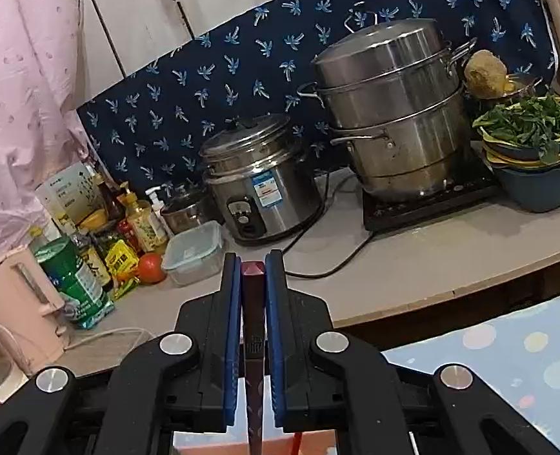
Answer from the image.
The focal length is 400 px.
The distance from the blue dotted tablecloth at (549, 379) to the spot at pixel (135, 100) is 123.0 centimetres.
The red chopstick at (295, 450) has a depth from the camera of 31.6 centimetres.
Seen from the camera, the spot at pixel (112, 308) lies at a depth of 92.6 centimetres.
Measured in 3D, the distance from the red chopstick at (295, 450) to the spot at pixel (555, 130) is 59.4 centimetres.
